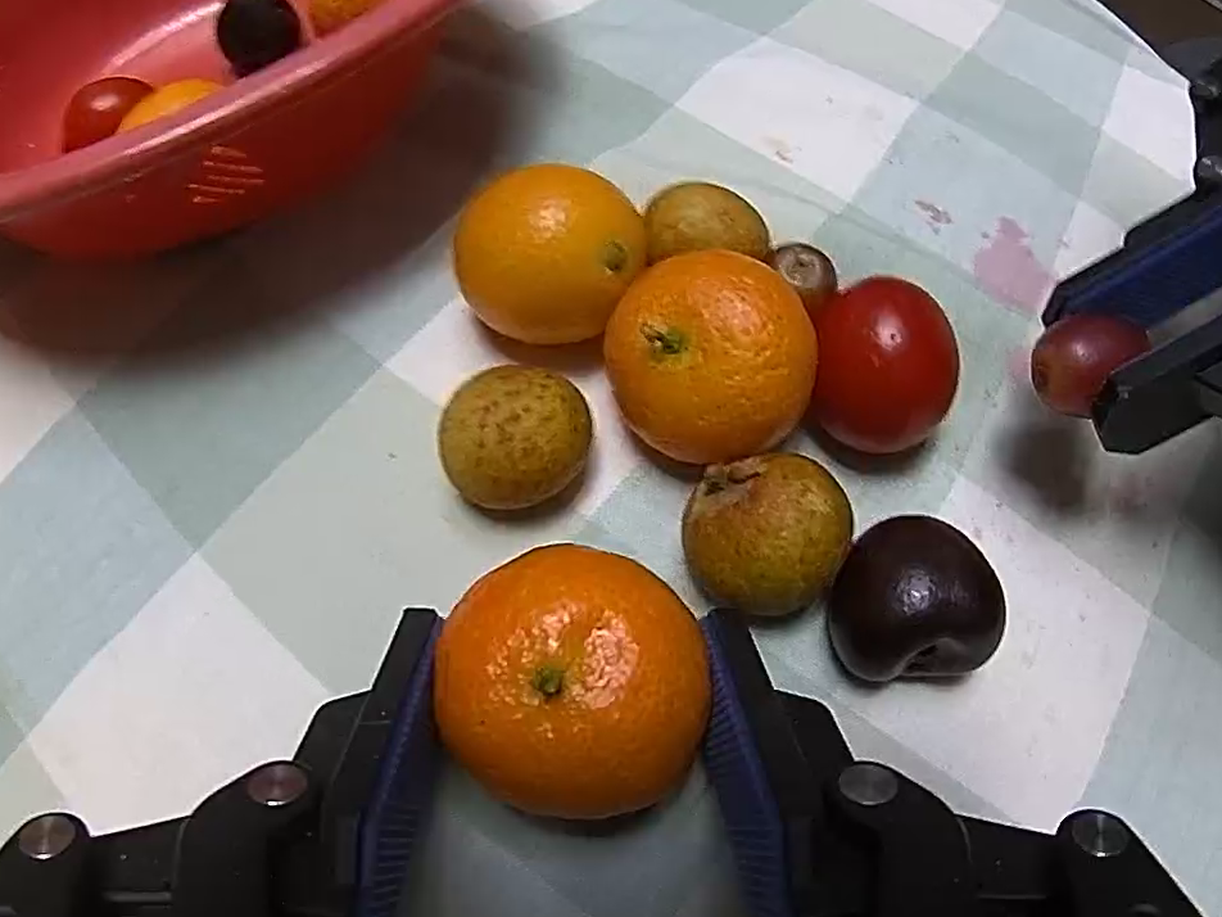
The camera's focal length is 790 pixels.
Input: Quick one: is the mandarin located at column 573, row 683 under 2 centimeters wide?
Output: No.
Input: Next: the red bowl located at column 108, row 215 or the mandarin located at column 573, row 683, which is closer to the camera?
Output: mandarin
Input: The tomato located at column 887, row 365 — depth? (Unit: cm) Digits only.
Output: 13.0
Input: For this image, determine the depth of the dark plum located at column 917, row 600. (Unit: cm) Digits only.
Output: 11.2
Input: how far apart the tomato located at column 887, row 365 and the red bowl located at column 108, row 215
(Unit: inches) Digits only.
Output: 6.1
